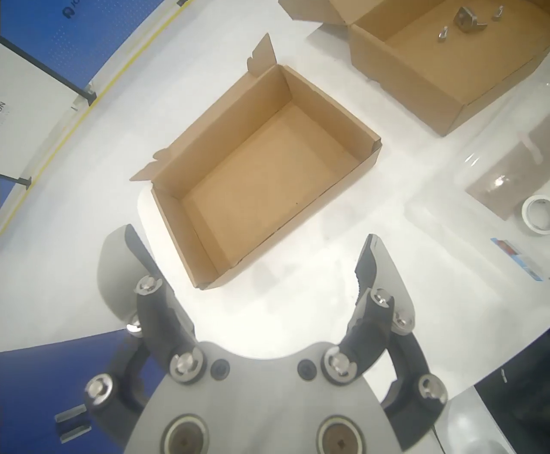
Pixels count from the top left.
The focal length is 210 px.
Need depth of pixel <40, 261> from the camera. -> Roughly 1918 mm from the viewpoint.
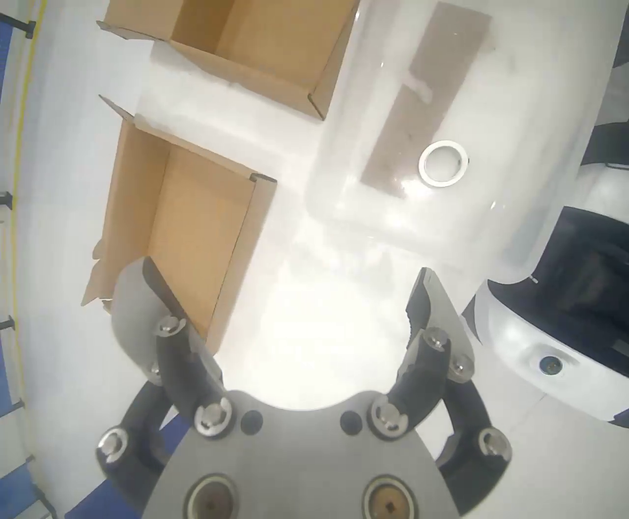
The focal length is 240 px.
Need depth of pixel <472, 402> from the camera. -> Roughly 74 mm from the viewpoint.
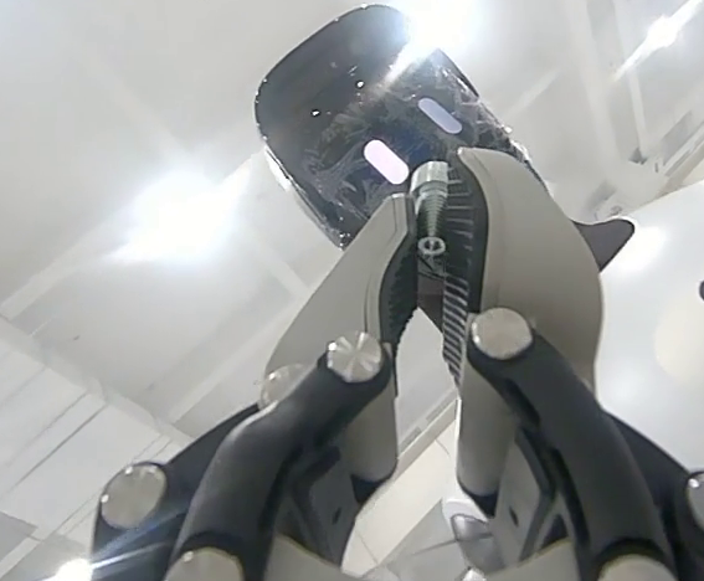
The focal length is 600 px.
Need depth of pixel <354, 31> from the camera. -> Roughly 408 mm from the viewpoint.
